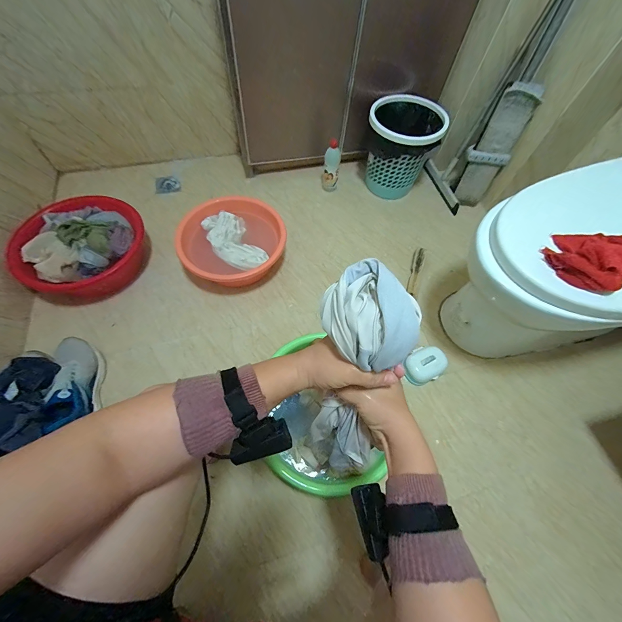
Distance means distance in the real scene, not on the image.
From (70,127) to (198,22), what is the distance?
61.1 cm

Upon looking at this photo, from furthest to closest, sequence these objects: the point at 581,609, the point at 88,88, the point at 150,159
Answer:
the point at 150,159 > the point at 88,88 > the point at 581,609

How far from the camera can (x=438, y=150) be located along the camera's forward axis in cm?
116.5

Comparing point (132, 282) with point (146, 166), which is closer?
point (132, 282)

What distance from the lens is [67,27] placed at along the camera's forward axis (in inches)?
32.52

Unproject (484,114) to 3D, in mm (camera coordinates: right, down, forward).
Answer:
(588, -665, 975)

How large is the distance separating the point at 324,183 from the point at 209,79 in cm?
53.6

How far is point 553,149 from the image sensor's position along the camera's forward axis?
0.94 meters

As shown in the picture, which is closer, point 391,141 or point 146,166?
point 391,141

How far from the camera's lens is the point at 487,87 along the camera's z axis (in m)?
0.94

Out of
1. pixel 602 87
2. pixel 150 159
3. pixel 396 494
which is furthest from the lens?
pixel 150 159

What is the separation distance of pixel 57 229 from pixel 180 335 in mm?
491

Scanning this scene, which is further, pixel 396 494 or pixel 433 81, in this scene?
pixel 433 81

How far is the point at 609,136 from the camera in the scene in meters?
0.90

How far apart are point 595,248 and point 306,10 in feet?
3.23

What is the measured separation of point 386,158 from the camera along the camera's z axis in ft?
3.37

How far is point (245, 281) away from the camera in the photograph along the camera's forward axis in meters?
0.91

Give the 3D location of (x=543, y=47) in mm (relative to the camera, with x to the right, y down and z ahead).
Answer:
(653, -740, 810)

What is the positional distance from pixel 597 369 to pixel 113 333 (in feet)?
4.98

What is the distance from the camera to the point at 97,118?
3.495 feet

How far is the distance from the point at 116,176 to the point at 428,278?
1324 mm

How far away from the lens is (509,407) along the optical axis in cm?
83.2

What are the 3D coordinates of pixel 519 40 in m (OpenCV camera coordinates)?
(0.605, -0.785, 0.837)
